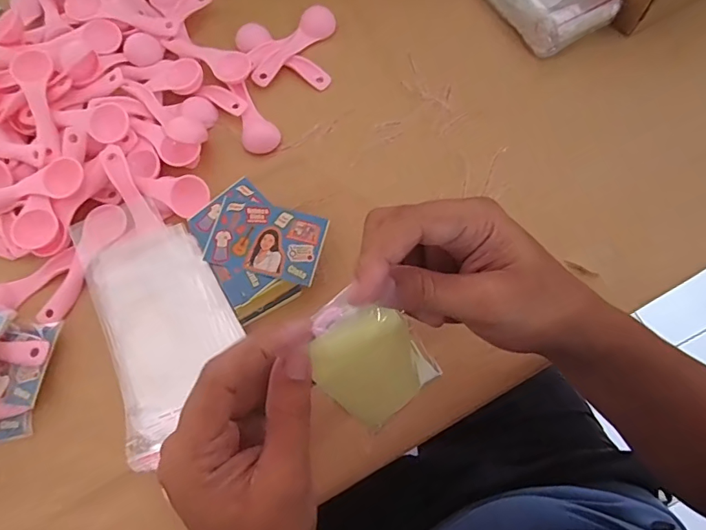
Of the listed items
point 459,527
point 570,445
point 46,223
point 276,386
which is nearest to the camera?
point 276,386

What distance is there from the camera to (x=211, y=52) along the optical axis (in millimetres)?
445

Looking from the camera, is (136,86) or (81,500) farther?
(136,86)

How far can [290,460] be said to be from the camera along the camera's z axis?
0.725ft

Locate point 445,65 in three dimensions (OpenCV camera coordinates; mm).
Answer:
(94, -203, 465)

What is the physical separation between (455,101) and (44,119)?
0.38 m

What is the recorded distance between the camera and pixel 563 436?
0.51m

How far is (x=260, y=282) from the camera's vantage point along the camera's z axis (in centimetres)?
36.1

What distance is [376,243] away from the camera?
227mm

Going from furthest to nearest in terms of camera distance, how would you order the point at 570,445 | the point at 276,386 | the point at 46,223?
the point at 570,445
the point at 46,223
the point at 276,386

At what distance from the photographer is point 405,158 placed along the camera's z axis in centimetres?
42.5

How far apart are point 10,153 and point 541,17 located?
0.51m

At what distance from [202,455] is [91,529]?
7.77 inches

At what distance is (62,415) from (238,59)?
347 millimetres

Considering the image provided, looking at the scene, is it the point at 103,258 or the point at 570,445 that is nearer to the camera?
the point at 103,258

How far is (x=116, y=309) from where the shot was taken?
1.174ft

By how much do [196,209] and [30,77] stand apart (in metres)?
0.20

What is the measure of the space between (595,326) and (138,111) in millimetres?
417

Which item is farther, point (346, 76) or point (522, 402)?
point (522, 402)

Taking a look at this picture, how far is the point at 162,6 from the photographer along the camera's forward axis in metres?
0.49

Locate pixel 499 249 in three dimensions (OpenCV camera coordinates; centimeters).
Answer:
(7.7, -0.8, 24.0)

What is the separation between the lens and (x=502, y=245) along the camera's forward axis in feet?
0.79

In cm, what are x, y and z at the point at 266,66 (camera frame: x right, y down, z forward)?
(-8.7, -19.9, 45.9)
